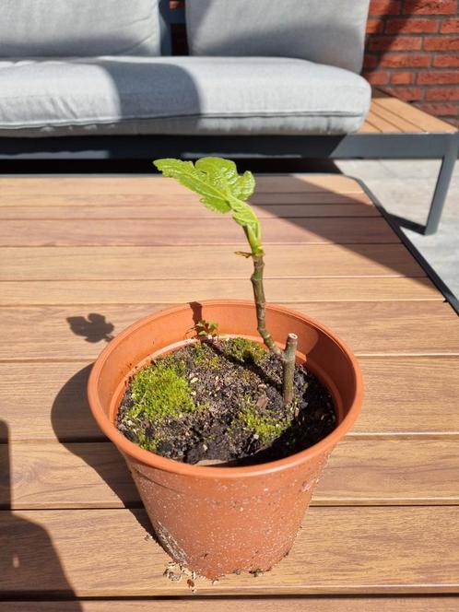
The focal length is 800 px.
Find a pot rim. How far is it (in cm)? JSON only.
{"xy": [217, 469], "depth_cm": 46.4}
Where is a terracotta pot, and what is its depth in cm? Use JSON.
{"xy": [221, 494], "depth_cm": 47.5}
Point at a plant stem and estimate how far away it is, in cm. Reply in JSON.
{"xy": [267, 336], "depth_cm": 53.2}
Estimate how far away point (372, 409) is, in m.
0.660
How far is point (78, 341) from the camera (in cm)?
73.3
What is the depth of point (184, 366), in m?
0.575
